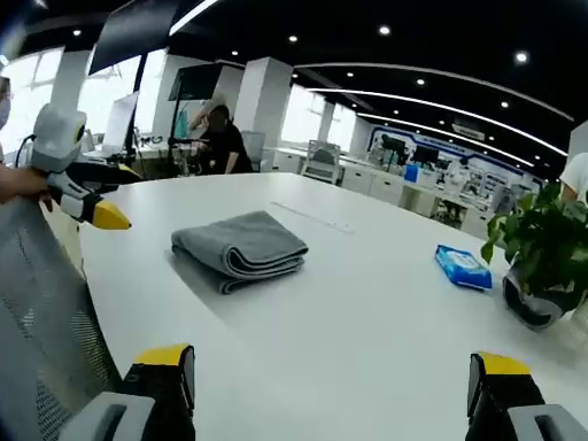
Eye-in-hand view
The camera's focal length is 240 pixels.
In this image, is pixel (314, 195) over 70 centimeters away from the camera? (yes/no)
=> Yes
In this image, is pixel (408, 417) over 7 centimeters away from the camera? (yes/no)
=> Yes
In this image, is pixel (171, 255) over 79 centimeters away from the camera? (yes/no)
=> No
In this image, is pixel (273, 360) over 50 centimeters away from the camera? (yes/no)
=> No
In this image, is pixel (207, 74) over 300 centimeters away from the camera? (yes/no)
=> No
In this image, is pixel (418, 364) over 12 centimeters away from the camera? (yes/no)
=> Yes
